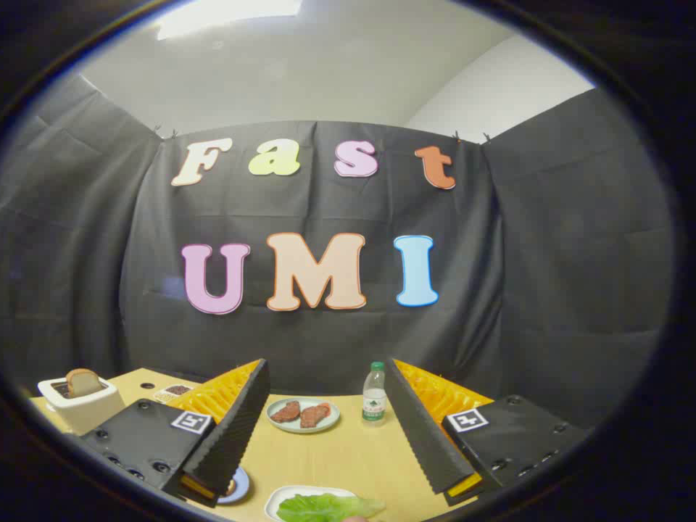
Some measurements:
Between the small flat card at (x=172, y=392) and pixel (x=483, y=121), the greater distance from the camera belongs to pixel (x=483, y=121).
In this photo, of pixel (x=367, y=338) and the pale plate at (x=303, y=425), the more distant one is pixel (x=367, y=338).
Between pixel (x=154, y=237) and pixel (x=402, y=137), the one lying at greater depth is pixel (x=402, y=137).
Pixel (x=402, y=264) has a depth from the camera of 0.91 m.
